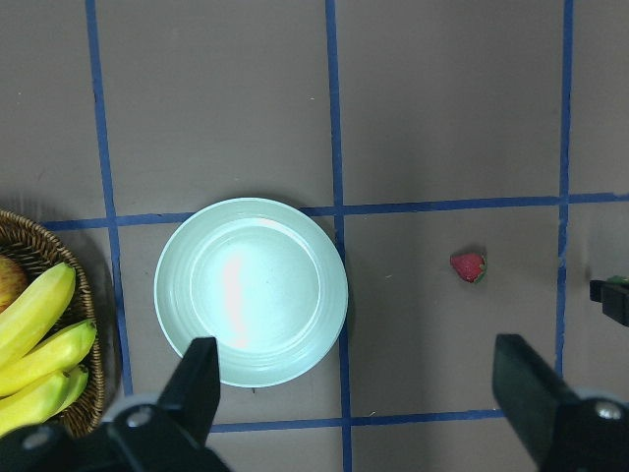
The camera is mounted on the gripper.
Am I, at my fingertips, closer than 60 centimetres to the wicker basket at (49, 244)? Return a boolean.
true
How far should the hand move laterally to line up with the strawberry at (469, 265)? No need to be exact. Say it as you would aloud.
right thirteen centimetres
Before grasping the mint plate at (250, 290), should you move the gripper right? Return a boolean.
false
